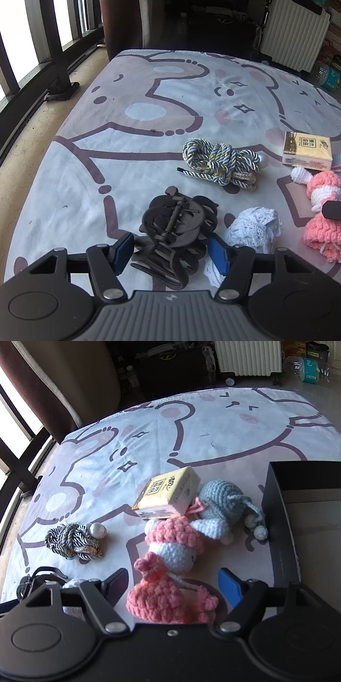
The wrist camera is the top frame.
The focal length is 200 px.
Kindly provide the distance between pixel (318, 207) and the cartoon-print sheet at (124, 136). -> 10.2 inches.
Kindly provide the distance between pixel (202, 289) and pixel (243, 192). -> 4.5 inches.
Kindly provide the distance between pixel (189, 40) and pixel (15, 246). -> 40.0 inches.
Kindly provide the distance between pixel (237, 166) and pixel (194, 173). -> 1.9 inches.
